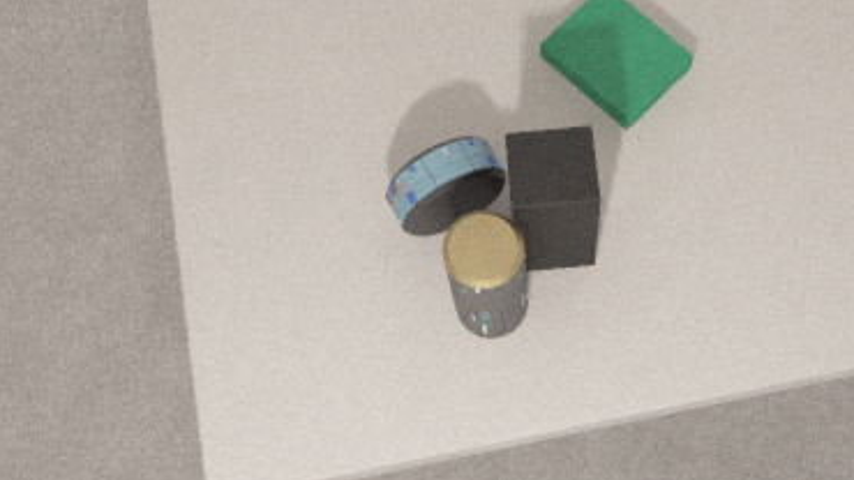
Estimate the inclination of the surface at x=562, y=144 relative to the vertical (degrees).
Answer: About 90 degrees
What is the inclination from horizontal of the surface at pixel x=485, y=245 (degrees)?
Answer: About 0 degrees
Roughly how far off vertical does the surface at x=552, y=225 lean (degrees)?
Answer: About 0 degrees
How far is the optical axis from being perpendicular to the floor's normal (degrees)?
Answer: About 71 degrees
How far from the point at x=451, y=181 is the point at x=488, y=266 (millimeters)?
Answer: About 96 millimeters
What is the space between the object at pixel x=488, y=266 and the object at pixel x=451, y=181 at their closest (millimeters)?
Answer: About 39 millimeters
